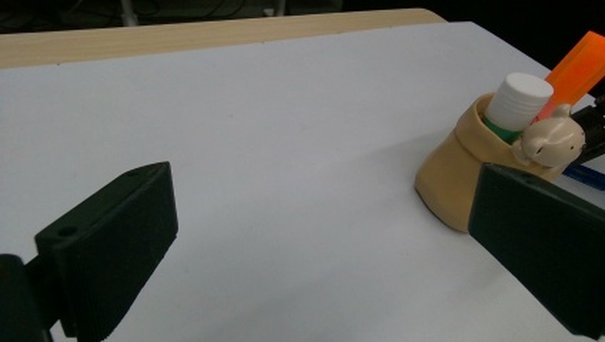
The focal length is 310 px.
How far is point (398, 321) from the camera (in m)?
0.180
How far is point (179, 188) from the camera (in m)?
0.211
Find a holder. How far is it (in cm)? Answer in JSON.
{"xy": [457, 177], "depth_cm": 20.9}
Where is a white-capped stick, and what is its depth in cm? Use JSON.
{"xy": [520, 100], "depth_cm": 17.3}
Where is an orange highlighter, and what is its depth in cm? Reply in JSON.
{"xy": [577, 67], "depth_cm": 18.9}
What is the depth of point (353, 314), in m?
0.178
